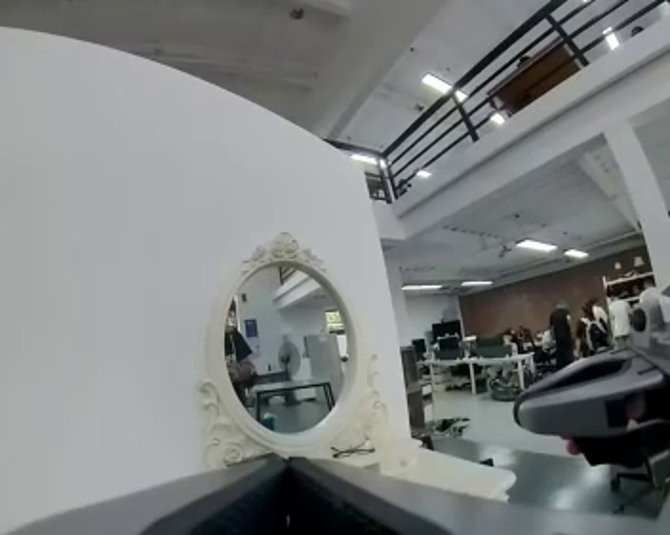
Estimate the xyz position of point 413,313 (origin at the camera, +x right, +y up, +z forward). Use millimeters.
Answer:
(1615, -894, 5804)

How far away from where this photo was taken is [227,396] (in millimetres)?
718

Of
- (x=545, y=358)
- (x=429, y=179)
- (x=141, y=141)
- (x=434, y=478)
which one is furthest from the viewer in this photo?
(x=545, y=358)

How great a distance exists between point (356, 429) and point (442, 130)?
362.1 centimetres

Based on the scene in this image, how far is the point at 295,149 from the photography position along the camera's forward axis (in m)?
1.18

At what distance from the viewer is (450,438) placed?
3.22 meters

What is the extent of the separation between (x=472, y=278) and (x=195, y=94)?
5.97m

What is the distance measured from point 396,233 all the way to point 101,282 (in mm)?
3242

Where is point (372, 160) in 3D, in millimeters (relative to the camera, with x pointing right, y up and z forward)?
(520, 1452, 3957)

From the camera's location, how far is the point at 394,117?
17.842 feet

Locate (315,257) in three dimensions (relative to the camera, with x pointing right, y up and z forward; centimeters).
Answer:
(-6.7, 3.4, 99.2)

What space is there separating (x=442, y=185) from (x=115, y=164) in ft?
9.72

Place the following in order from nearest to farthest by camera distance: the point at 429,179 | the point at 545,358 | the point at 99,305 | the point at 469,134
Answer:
the point at 99,305 → the point at 469,134 → the point at 429,179 → the point at 545,358

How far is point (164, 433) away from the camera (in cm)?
62.2

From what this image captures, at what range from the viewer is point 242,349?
0.84 m

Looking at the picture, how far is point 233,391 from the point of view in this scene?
0.73 m

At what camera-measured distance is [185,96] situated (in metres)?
1.00

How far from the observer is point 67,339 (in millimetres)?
565

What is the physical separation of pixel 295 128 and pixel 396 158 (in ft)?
9.15

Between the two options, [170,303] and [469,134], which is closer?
[170,303]

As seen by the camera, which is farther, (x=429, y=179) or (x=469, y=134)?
(x=429, y=179)

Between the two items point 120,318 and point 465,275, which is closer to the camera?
point 120,318

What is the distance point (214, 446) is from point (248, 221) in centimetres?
73.3
